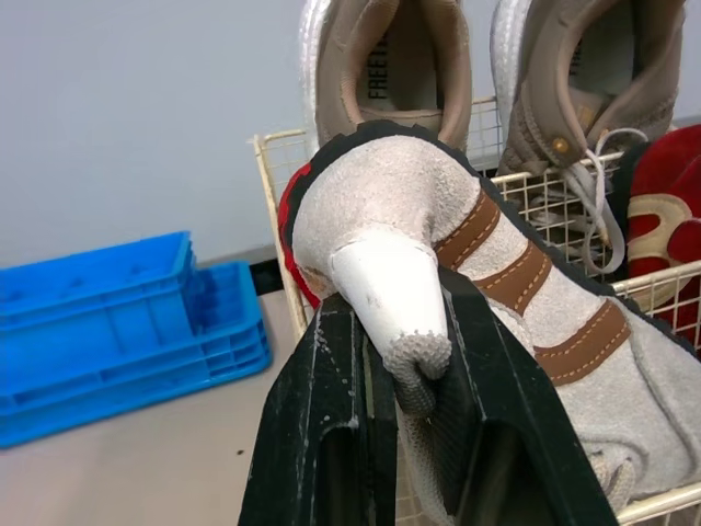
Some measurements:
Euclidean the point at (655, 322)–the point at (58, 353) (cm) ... 46.2
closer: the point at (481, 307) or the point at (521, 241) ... point at (481, 307)
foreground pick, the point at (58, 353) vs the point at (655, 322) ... point at (655, 322)
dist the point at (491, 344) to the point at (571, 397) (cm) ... 6.2
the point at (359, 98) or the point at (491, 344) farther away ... point at (359, 98)
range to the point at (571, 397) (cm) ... 11.1
